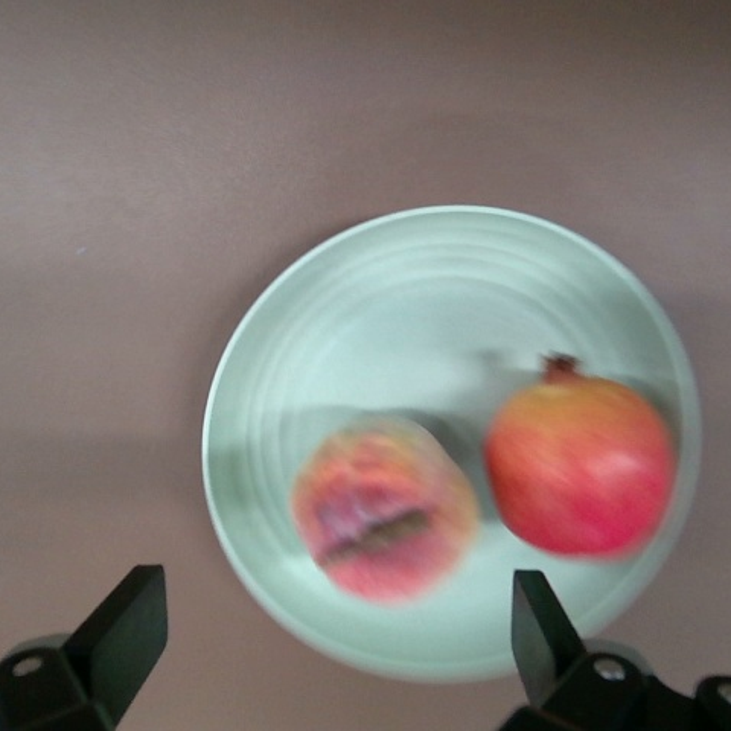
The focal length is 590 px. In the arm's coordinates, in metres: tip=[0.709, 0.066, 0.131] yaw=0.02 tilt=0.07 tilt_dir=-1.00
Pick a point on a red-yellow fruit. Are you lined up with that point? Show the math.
Red-yellow fruit: at (579, 463)
Spot straight below the gripper: (347, 492)
Offset right in the image ≈ 0.089 m
Offset up in the image ≈ 0.011 m
Image right, in the arm's axes = (cos(yaw), sin(yaw)) = (cos(0.02), sin(0.02)) = (1.000, 0.020)
Image up, in the arm's axes = (-sin(yaw), cos(yaw)) = (-0.020, 1.000)
Move = offset right × image right + offset up × image up = 0.089 × (1.000, 0.020) + 0.011 × (-0.020, 1.000) = (0.089, 0.013) m
Target = tip + move = (0.709, 0.066) + (0.089, 0.013) = (0.798, 0.079) m
Distance to move = √(0.089² + 0.013²) = 0.090 m
Lined up (within 0.02 m)? 0.090 ≥ 0.02, so no
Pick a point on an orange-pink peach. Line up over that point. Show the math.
Orange-pink peach: at (386, 509)
Spot straight below the gripper: (347, 492)
Offset right in the image ≈ 0.015 m
Offset up in the image ≈ -0.006 m
Image right, in the arm's axes = (cos(yaw), sin(yaw)) = (cos(0.02), sin(0.02)) = (1.000, 0.020)
Image up, in the arm's axes = (-sin(yaw), cos(yaw)) = (-0.020, 1.000)
Move = offset right × image right + offset up × image up = 0.015 × (1.000, 0.020) + (-0.006) × (-0.020, 1.000) = (0.015, -0.006) m
Target = tip + move = (0.709, 0.066) + (0.015, -0.006) = (0.724, 0.060) m
Distance to move = √(0.015² + (-0.006)²) = 0.016 m
Already lined up (within 0.02 m)? 0.016 < 0.02, so yes
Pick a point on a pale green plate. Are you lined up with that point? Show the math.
Pale green plate: at (349, 334)
Spot straight below the gripper: (347, 492)
Offset right in the image ≈ 0.002 m
Offset up in the image ≈ 0.054 m
Image right, in the arm's axes = (cos(yaw), sin(yaw)) = (cos(0.02), sin(0.02)) = (1.000, 0.020)
Image up, in the arm's axes = (-sin(yaw), cos(yaw)) = (-0.020, 1.000)
Move = offset right × image right + offset up × image up = 0.002 × (1.000, 0.020) + 0.054 × (-0.020, 1.000) = (0.001, 0.054) m
Target = tip + move = (0.709, 0.066) + (0.001, 0.054) = (0.710, 0.120) m
Distance to move = √(0.001² + 0.054²) = 0.054 m
Lined up (within 0.02 m)? 0.054 ≥ 0.02, so no
